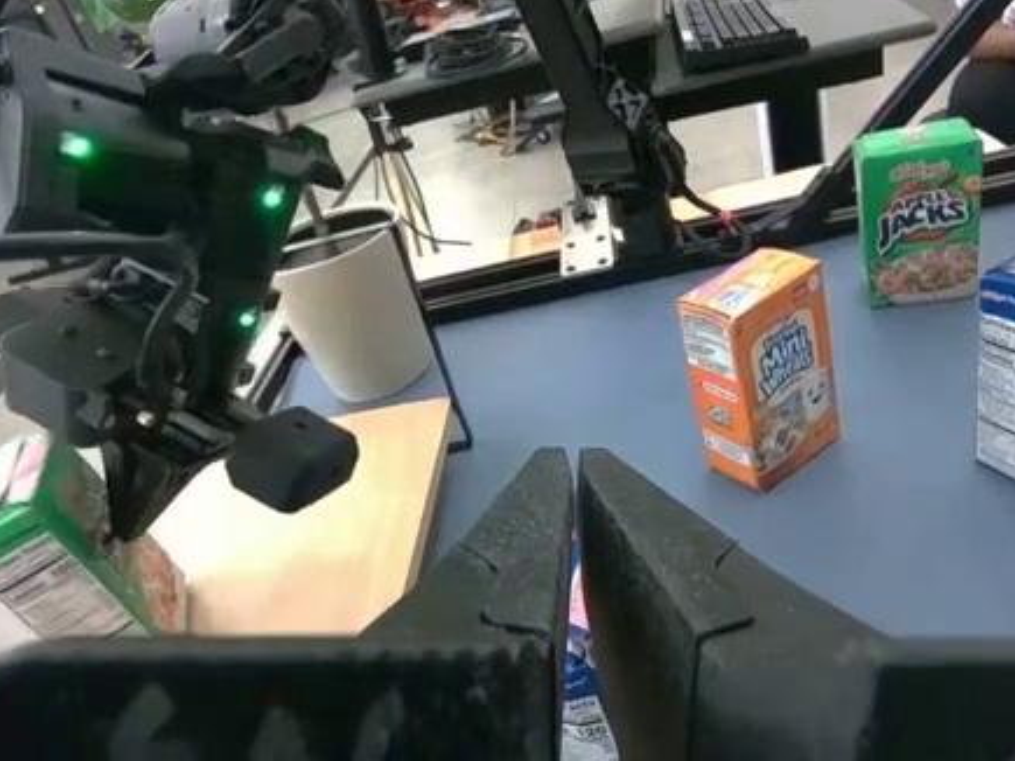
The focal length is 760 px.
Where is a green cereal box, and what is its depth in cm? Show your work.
Position in the image: (920, 164)
Opposite edges: (915, 127), (929, 299)
Size in pixels = √((929 − 915)² + (299 − 127)²) = 173 px
Real size ≈ 12.5 cm
Distance = focal length × real size ÷ size in pixels = 760 × 12.5 ÷ 173 = 54.9 cm
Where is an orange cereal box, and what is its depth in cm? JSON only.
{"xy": [754, 316], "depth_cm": 39.3}
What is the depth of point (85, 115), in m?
0.27
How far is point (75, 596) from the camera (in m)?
0.34
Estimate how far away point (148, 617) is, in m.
0.38
